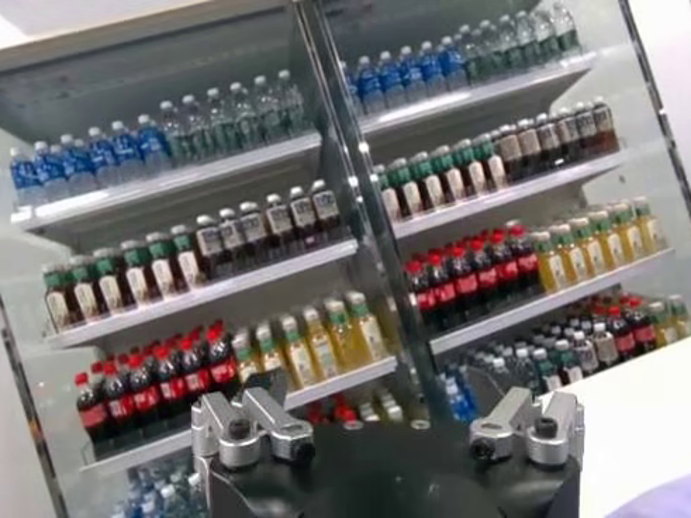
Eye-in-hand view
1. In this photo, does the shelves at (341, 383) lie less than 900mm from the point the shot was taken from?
nope
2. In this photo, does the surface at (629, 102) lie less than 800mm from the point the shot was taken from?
nope
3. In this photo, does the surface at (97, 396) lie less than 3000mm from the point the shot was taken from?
yep
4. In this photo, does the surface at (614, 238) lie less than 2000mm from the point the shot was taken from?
yep
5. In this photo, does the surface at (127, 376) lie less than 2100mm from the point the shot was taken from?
yep
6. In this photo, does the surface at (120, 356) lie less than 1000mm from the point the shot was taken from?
nope
